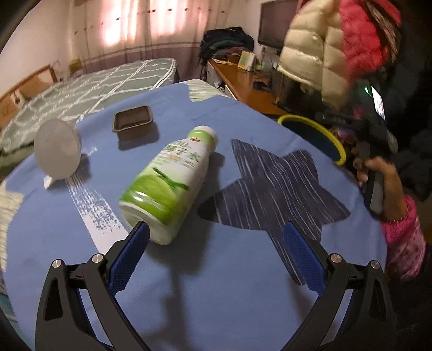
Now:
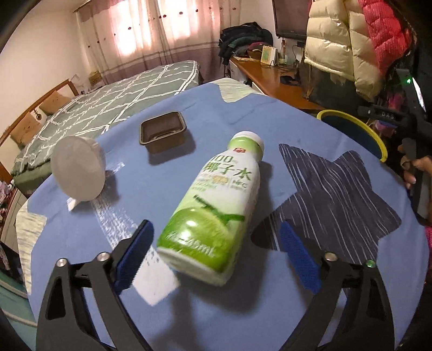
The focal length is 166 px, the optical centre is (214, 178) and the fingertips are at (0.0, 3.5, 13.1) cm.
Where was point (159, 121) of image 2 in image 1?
[130, 113]
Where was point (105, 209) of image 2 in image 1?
[77, 186]
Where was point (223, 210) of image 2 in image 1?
[173, 179]
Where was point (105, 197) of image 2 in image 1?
[78, 176]
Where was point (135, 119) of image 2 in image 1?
[109, 111]
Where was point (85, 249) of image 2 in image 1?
[59, 220]
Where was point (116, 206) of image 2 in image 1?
[87, 183]
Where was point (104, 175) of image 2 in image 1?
[79, 157]
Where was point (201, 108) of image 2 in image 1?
[169, 105]
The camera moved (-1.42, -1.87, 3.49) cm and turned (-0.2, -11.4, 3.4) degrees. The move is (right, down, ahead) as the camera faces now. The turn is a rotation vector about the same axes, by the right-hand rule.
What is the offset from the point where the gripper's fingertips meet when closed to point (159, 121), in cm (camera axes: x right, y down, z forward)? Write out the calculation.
Match in image 1: (130, 113)
Lens distortion: too large to triangulate
Depth by eye ≈ 25.3 cm
Right of the camera ≈ -9.1 cm
Down from the camera ≈ -9.3 cm
From the fingertips = (right, down, depth) - fingertips = (-9.1, -9.3, 25.3) - (0.0, 3.5, 13.1) = (-9.1, -12.8, 12.2) cm
Between the fingers? no
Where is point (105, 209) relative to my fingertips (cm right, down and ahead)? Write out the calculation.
Match in image 1: (77, 186)
Lens distortion: too large to triangulate
Depth by eye ≈ 17.4 cm
Right of the camera ≈ -13.8 cm
Down from the camera ≈ 4.0 cm
From the fingertips = (right, down, depth) - fingertips = (-13.8, 4.0, 17.4) - (0.0, 3.5, 13.1) = (-13.8, 0.5, 4.3) cm
Between the fingers? no
